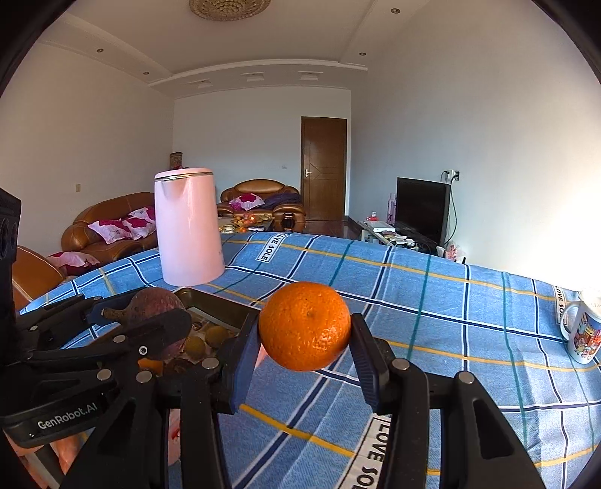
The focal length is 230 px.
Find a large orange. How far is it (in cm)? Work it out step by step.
Position in the image: (305, 319)
Edges: (258, 326), (350, 326)
Size in pixels = 350 - 258 = 92 px
True size ≈ 4.4 cm
Distance from the camera = focal length · true size / size in pixels = 230 · 4.4 / 92 = 11.0 cm
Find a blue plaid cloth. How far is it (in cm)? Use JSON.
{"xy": [303, 430], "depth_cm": 15.7}
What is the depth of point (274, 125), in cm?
377.5
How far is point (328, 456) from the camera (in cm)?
13.2
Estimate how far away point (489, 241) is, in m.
1.075
